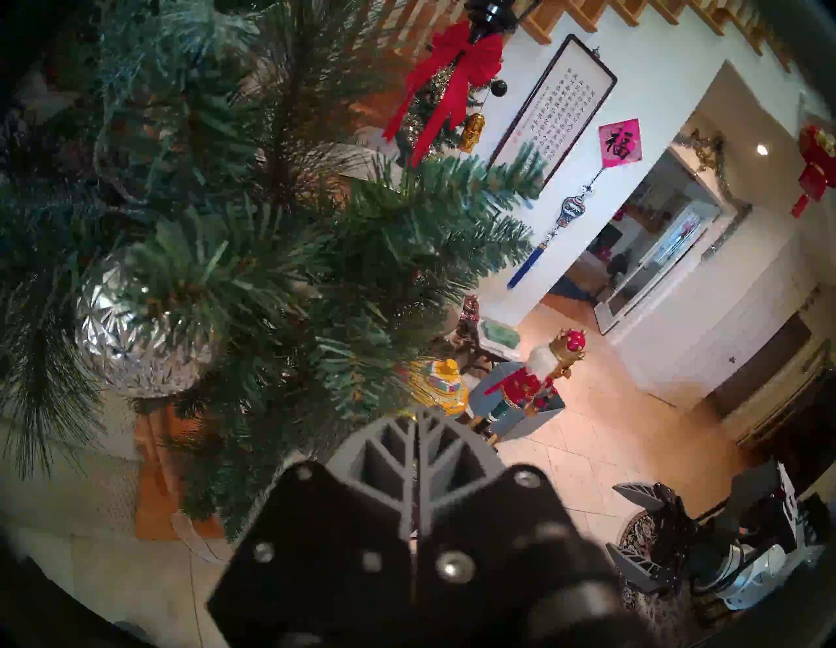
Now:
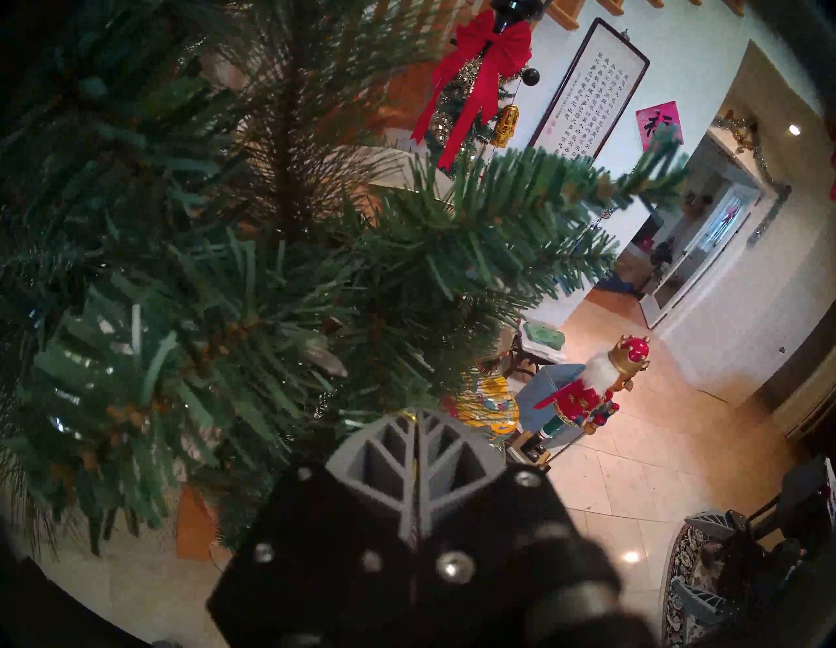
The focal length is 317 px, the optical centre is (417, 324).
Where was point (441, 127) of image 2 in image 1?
[411, 129]
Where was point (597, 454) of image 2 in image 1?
[546, 448]
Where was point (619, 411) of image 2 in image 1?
[569, 408]
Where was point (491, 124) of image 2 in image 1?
[459, 130]
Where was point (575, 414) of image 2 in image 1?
[518, 398]
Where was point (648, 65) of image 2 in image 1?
[615, 82]
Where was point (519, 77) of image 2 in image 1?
[488, 88]
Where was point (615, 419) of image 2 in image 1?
[565, 416]
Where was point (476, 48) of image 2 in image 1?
[450, 56]
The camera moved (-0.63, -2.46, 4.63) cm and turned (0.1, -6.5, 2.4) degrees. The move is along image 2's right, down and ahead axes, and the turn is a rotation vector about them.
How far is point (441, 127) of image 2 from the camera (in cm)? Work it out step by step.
Match in image 1: (411, 129)
Lens distortion: too large to triangulate
Estimated depth ≈ 85.7 cm
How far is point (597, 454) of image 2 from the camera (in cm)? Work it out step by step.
Match in image 1: (546, 448)
Lens distortion: too large to triangulate
Estimated depth ≈ 177.8 cm
